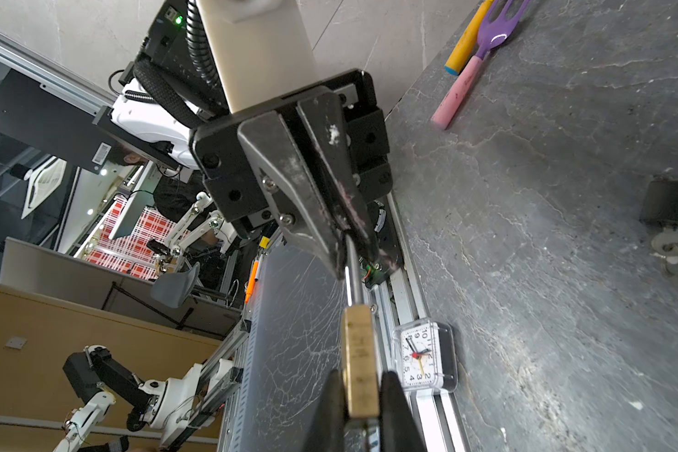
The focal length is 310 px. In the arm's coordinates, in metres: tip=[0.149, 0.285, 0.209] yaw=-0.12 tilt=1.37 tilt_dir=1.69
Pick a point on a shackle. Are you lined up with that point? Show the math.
Shackle: pixel (352, 276)
Spot straight below the gripper: (358, 384)
Offset right in the picture ≈ 0.012 m
Offset up in the picture ≈ 0.025 m
Picture right, in the arm's axes = (cos(yaw), sin(yaw)) = (cos(-0.12), sin(-0.12)) = (0.993, -0.120)
Picture up, in the arm's axes = (-sin(yaw), cos(yaw)) = (0.120, 0.993)
Move = offset right · picture right + offset up · picture up = 0.012 · (0.993, -0.120) + 0.025 · (0.120, 0.993) = (0.015, 0.023) m
Target = tip + move = (0.149, 0.285) + (0.015, 0.023) = (0.164, 0.308) m
Distance to move = √(0.015² + 0.023²) = 0.027 m
Lined up (within 0.02 m)? 0.027 ≥ 0.02, so no
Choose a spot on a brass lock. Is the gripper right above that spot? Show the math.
Brass lock: pixel (359, 352)
Spot straight below the gripper: (358, 384)
Offset right in the picture ≈ 0.016 m
Offset up in the picture ≈ 0.002 m
Picture right, in the arm's axes = (cos(yaw), sin(yaw)) = (cos(-0.12), sin(-0.12)) = (0.993, -0.120)
Picture up, in the arm's axes = (-sin(yaw), cos(yaw)) = (0.120, 0.993)
Move = offset right · picture right + offset up · picture up = 0.016 · (0.993, -0.120) + 0.002 · (0.120, 0.993) = (0.016, 0.000) m
Target = tip + move = (0.149, 0.285) + (0.016, 0.000) = (0.165, 0.285) m
Distance to move = √(0.016² + 0.000²) = 0.016 m
Lined up (within 0.02 m)? 0.016 < 0.02, so yes
